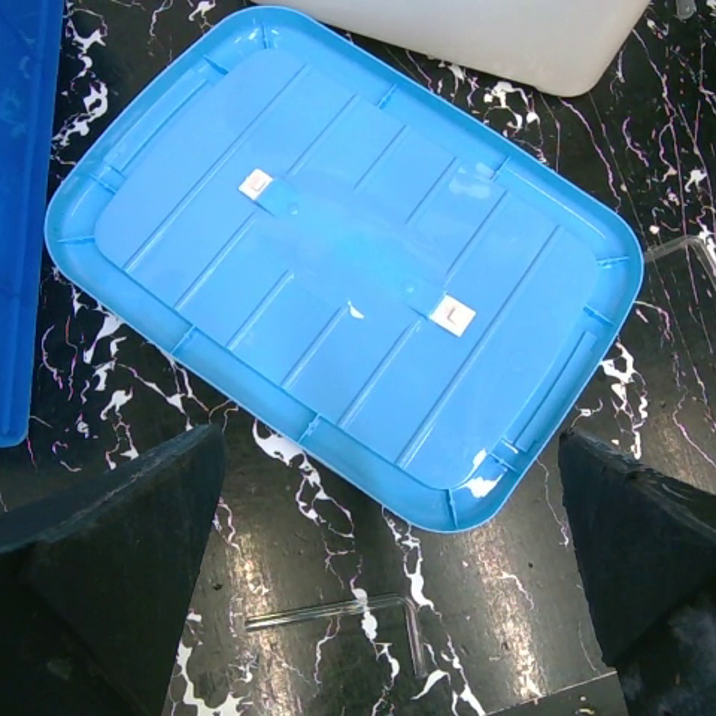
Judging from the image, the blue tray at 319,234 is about 34.0 centimeters long.
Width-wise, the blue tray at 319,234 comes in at 24.2 centimeters.
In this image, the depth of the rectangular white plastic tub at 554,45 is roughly 37.2 centimeters.
